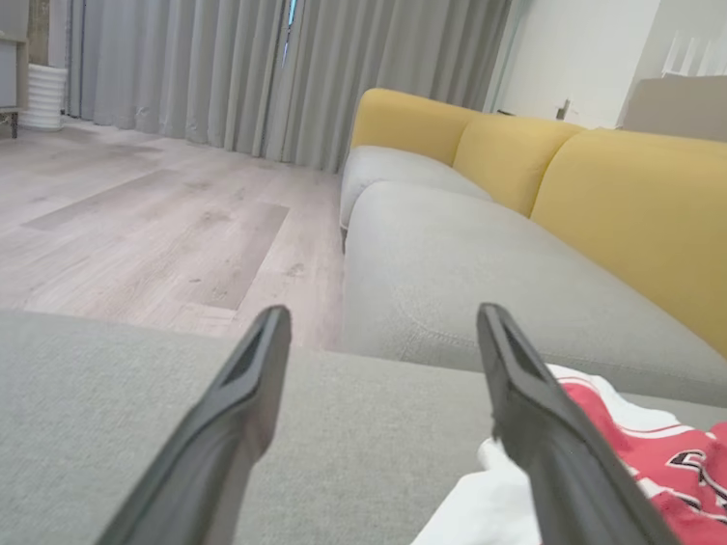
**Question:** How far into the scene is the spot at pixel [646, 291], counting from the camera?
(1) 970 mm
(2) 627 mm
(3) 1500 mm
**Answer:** (1) 970 mm

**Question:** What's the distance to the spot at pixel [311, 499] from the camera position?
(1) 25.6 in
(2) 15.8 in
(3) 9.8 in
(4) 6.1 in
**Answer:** (3) 9.8 in

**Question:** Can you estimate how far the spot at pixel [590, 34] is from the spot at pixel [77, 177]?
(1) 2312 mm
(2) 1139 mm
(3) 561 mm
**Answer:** (1) 2312 mm

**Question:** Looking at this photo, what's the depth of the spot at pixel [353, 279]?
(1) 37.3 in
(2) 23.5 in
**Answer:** (1) 37.3 in

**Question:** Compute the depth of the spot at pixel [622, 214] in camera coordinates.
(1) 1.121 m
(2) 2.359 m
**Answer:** (1) 1.121 m

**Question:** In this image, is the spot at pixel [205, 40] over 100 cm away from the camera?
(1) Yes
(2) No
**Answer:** (1) Yes

